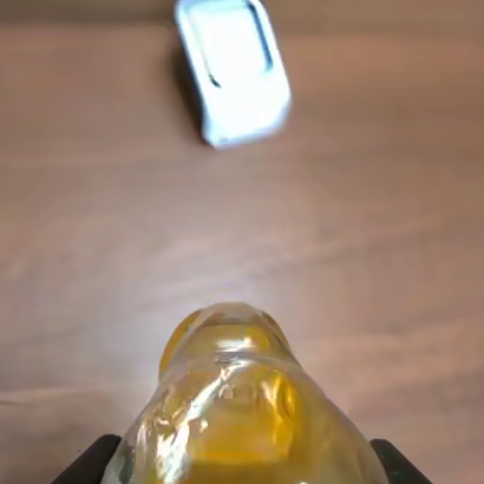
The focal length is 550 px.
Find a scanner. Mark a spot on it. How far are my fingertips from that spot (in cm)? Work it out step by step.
Where the fingertips would meet: pixel (237, 465), depth: about 9.5 cm
Scanner: pixel (233, 66), depth: about 52.8 cm
Forward = object depth - fingertip depth = 52.8 - 9.5 = 43.3 cm
Right of the fingertips: about -0.8 cm
Down from the fingertips: about -23.4 cm
Straight-line distance = sqrt(forward^2 + right^2 + down^2) = sqrt(43.3^2 + (-0.8)^2 + (-23.4)^2) = 49.2 cm
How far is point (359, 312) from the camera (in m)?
0.574
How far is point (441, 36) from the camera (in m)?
0.703
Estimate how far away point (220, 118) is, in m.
0.527
